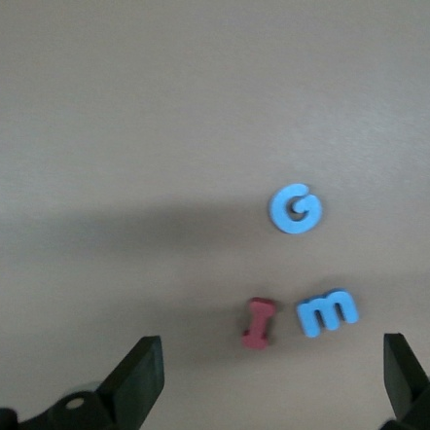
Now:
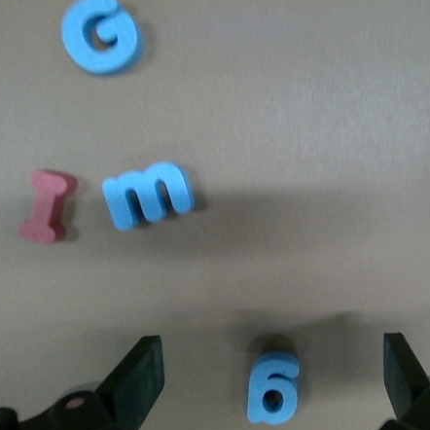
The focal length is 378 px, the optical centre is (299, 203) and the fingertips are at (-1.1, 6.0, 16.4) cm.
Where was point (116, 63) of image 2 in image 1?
[306, 227]
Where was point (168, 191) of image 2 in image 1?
[342, 309]
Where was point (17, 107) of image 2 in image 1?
[237, 257]
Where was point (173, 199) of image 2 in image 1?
[345, 315]
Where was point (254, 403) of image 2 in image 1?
out of view
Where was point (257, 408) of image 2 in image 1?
out of view
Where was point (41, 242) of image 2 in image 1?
[255, 348]
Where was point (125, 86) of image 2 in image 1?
[308, 239]
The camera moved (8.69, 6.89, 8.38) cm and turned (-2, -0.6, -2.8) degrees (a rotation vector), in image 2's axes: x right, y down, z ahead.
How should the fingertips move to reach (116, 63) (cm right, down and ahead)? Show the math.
Match in image 1: (306, 227)
Lens distortion: small
With the camera's turn undone = (306, 227) rotated by (2, 0.6, 2.8) degrees = (309, 214)
Parallax in x = 309 - 116 = 193 px
Pixels from centre = 309 - 299 = 10 px
Depth = (focal length × move right - pixels from centre × move ahead) / parallax = (378 × 8.69 - 10 × 8.38) / 193 = (3284.82 - 83.8) / 193 = 3201.02 / 193 = 16.6 cm
Right of the camera = (x - centre x) × depth / focal length = (116 - 299) × 16.6 / 378 = -8.0 cm
Down from the camera = (y - centre y) × depth / focal length = (63 - 203) × 16.6 / 378 = -6.1 cm
From the fingertips = (right, down, depth) - fingertips = (-8.0, -6.1, 16.6) - (-1.1, 6.0, 16.4) = (-6.9, -12.1, 0.2) cm
Is that point where the fingertips would close? no
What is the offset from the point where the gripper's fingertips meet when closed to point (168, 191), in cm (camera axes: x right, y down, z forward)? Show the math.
Match in image 1: (342, 309)
Lens distortion: small
With the camera's turn undone = (342, 309) rotated by (2, 0.6, 2.8) degrees = (341, 297)
Parallax in x = 341 - 168 = 173 px
Pixels from centre = 341 - 299 = 42 px
Depth = (focal length × move right - pixels from centre × move ahead) / parallax = (378 × 8.69 - 42 × 8.38) / 173 = (3284.82 - 351.96) / 173 = 2932.86 / 173 = 17.0 cm
Right of the camera = (x - centre x) × depth / focal length = (168 - 299) × 17.0 / 378 = -5.9 cm
Down from the camera = (y - centre y) × depth / focal length = (191 - 203) × 17.0 / 378 = -0.5 cm
From the fingertips = (right, down, depth) - fingertips = (-5.9, -0.5, 17.0) - (-1.1, 6.0, 16.4) = (-4.8, -6.5, 0.6) cm
Is that point where the fingertips would close? no
